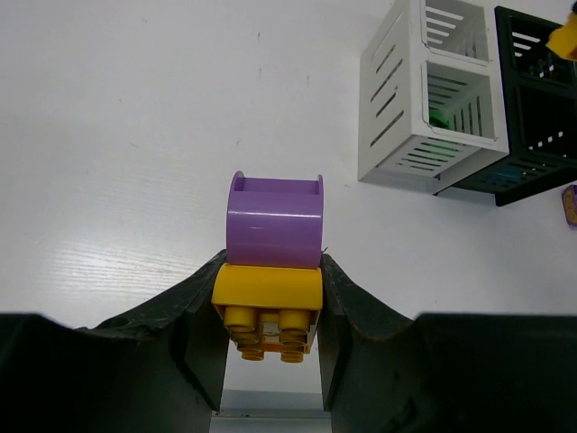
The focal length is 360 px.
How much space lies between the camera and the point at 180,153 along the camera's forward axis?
1.321 feet

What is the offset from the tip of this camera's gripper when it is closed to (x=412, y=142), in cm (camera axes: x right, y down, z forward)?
(12.9, -9.3, 20.0)

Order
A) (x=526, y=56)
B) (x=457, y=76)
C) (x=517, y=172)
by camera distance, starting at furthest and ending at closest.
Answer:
(x=526, y=56), (x=517, y=172), (x=457, y=76)

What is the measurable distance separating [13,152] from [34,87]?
0.257 feet

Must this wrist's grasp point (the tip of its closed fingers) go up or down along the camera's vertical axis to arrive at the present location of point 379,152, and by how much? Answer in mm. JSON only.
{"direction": "up", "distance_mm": 91}

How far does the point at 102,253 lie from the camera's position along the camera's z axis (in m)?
0.358

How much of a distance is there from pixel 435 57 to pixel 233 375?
382mm

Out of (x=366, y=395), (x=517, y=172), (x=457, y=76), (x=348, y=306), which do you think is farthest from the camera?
(x=517, y=172)

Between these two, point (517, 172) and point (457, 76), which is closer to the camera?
point (457, 76)

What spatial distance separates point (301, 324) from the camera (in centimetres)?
11.0

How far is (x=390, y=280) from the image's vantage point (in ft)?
1.391

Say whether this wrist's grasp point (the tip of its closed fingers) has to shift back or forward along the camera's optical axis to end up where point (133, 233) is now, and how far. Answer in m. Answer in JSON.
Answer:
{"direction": "forward", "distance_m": 0.220}

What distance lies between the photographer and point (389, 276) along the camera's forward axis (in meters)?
0.425

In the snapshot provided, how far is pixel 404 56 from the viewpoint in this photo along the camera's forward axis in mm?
361

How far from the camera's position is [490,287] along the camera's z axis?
454mm

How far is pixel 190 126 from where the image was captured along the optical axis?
1.355ft

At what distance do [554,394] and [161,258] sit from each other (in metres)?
0.375

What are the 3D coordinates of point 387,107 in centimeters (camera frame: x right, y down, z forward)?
(10.8, -12.2, 38.6)

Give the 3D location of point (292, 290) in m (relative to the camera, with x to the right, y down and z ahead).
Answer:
(0.001, 0.022, 0.109)

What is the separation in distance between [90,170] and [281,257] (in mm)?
340

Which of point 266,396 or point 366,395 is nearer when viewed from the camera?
point 366,395

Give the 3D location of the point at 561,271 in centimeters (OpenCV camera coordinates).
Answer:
(37.9, 7.3, 48.6)

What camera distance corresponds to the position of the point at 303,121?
0.450m

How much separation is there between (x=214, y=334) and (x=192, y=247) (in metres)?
0.287

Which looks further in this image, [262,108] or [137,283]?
[262,108]

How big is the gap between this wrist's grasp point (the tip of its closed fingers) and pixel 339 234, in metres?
0.281

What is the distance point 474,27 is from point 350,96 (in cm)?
15.9
